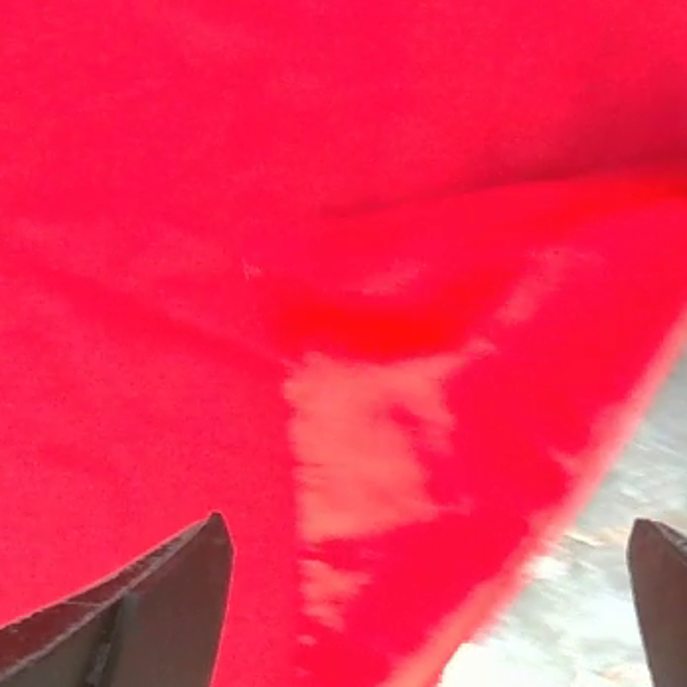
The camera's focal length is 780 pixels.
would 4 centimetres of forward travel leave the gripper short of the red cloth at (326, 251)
yes
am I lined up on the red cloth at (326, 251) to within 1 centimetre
no
